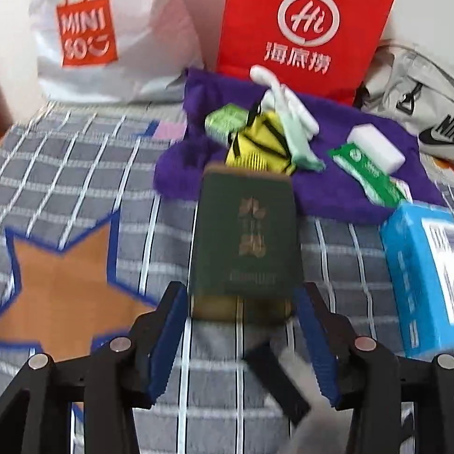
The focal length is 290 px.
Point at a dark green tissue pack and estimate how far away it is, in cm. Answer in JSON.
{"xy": [246, 240], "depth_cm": 20.1}
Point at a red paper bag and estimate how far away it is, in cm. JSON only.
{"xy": [308, 13], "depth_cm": 30.7}
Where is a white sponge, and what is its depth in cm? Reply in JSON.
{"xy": [376, 142], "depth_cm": 37.4}
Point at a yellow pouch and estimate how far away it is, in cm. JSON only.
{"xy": [259, 147], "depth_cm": 31.3}
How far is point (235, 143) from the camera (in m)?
0.293
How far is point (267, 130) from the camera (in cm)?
32.6
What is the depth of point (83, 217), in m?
0.253
